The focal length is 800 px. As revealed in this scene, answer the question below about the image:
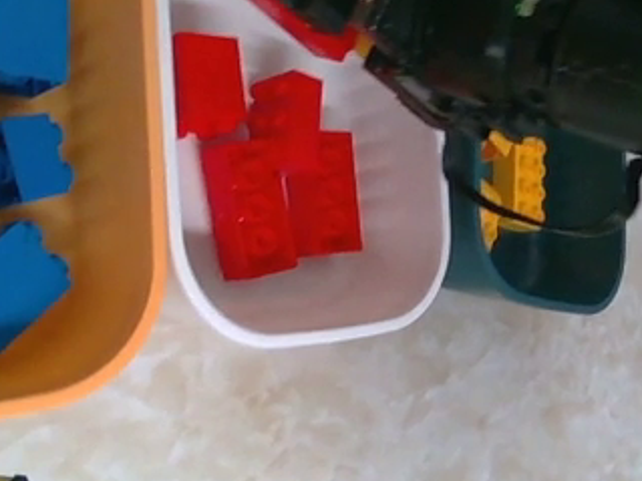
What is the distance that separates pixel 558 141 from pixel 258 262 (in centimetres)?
28.8

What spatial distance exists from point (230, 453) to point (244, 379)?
0.04 meters

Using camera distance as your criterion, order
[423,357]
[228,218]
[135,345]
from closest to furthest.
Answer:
1. [135,345]
2. [228,218]
3. [423,357]

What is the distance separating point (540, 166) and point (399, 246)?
0.568 feet

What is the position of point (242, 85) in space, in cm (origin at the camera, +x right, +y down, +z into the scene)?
(-3.6, -7.1, 36.6)

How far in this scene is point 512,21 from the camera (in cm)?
25.9

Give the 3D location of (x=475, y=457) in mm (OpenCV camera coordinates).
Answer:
(100, 140, 507)

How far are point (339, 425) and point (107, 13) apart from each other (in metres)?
0.24

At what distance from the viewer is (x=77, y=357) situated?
0.941 ft

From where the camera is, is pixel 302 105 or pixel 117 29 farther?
pixel 302 105

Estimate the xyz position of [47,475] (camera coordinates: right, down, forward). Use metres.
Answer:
(-0.112, 0.096, 0.327)

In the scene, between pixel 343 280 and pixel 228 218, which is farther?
pixel 343 280

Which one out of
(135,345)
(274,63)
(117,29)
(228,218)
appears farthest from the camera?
(274,63)

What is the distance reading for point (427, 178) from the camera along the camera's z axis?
16.25 inches

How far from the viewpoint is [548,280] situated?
1.787 ft

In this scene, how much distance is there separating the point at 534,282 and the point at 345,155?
0.20 m

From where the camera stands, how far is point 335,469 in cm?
42.8

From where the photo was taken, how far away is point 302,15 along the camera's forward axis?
287mm

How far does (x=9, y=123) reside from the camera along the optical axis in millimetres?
293

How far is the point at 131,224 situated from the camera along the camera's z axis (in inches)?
11.82

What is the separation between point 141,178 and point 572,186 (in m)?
0.35

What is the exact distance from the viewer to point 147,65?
0.977 feet

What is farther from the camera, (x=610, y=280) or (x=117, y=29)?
(x=610, y=280)
